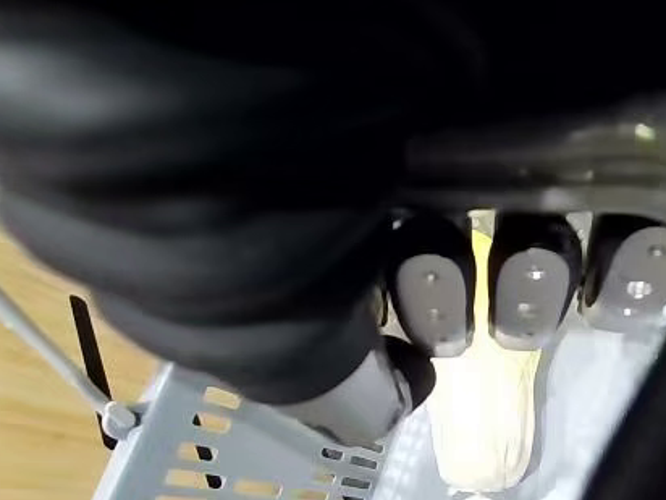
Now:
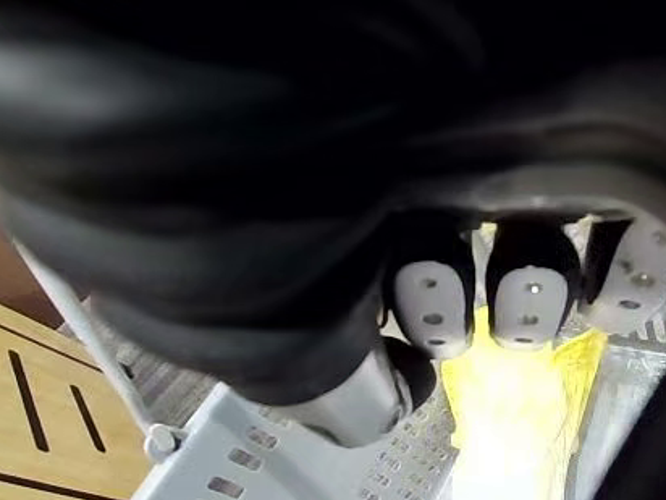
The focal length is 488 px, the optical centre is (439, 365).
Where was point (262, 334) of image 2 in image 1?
on the gripper
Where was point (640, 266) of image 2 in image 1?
moved
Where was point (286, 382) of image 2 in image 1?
on the gripper
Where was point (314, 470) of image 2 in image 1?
hidden
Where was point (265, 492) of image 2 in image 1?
hidden
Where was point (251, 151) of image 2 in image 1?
on the gripper
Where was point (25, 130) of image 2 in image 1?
on the gripper
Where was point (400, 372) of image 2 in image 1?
on the gripper
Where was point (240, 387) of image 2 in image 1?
on the gripper
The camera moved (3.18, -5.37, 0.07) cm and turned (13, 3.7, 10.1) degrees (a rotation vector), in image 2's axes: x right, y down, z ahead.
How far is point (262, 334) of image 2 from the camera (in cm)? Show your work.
In image 1: it moves with the camera, so can't triangulate
Estimated depth ~ 6.9 cm
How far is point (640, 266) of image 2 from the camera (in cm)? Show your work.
In image 1: it moved, so can't triangulate
Estimated depth ~ 8.9 cm
